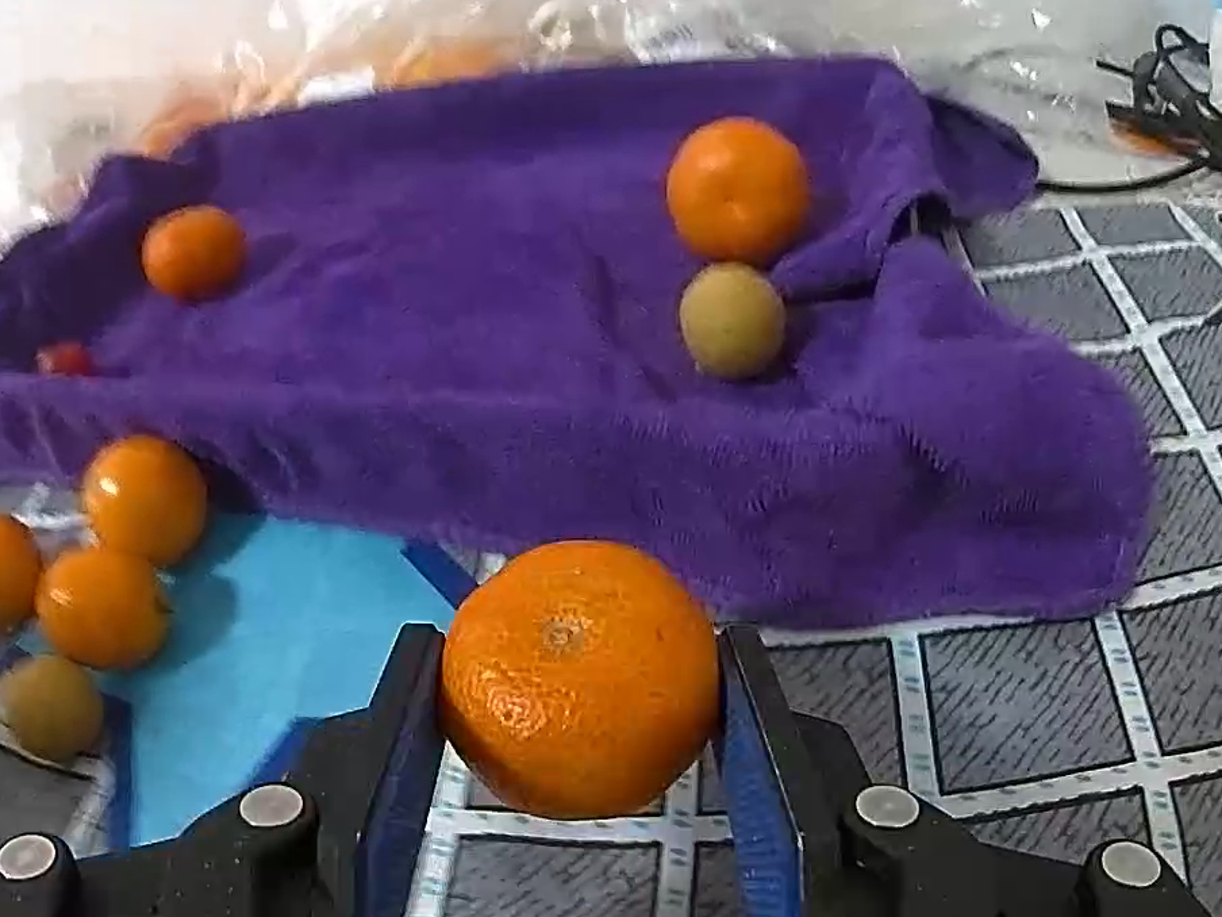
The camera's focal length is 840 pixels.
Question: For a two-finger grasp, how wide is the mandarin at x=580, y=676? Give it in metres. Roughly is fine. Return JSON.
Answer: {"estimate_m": 0.04}

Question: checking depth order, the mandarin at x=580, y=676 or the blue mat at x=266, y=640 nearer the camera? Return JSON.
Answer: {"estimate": "mandarin"}

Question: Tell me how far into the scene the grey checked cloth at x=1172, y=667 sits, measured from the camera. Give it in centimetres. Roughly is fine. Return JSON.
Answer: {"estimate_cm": 13}

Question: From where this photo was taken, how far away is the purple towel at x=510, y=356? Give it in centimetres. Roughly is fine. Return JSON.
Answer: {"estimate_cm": 23}

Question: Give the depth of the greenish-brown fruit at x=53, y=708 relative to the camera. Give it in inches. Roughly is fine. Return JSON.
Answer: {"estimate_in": 6}

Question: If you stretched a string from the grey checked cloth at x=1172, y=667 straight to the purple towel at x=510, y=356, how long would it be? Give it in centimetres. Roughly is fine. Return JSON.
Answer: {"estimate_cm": 18}

